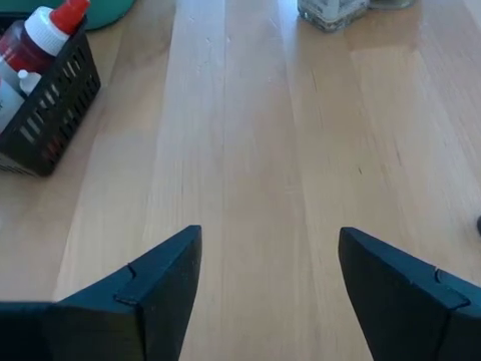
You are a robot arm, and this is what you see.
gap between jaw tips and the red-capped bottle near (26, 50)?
about 20cm
